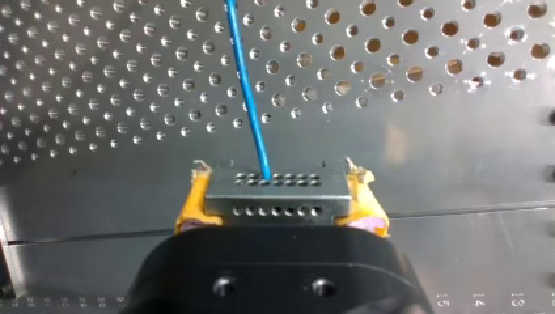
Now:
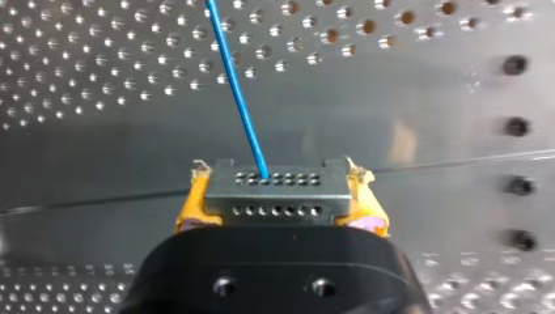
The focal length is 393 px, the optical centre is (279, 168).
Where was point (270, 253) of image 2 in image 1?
on the gripper
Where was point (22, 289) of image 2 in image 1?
out of view
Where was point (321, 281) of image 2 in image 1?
on the gripper
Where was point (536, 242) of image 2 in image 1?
out of view
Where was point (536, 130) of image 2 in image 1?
out of view
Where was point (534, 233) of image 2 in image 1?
out of view
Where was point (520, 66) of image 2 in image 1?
out of view
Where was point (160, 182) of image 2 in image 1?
hidden
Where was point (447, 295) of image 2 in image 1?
out of view
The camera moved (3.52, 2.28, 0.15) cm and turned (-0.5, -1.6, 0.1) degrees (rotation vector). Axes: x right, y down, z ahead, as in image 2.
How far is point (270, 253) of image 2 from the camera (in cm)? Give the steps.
Same point in image 1: it moves with the camera, so can't triangulate
Depth by eye ≈ 8.1 cm
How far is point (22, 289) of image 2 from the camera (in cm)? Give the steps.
Same point in image 1: out of view, so can't triangulate
Depth by eye ≈ 35.2 cm
